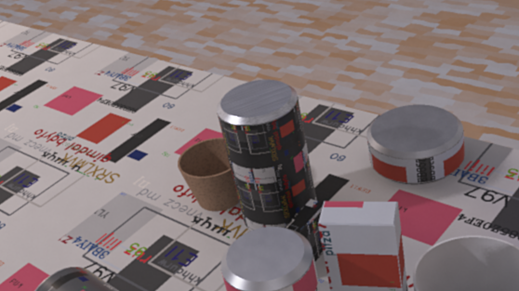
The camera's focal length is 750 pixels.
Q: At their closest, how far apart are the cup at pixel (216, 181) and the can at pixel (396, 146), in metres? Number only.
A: 0.112
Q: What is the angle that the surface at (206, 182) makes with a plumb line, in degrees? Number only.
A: 10
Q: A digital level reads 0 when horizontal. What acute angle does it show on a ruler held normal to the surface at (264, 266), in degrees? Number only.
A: 90
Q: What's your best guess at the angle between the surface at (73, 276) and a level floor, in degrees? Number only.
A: 20
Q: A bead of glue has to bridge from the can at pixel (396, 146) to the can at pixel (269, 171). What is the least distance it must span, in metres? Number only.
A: 0.064
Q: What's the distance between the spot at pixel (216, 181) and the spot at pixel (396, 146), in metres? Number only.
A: 0.161
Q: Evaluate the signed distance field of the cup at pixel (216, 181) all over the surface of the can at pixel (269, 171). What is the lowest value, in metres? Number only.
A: 0.005
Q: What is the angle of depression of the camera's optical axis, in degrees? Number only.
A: 33
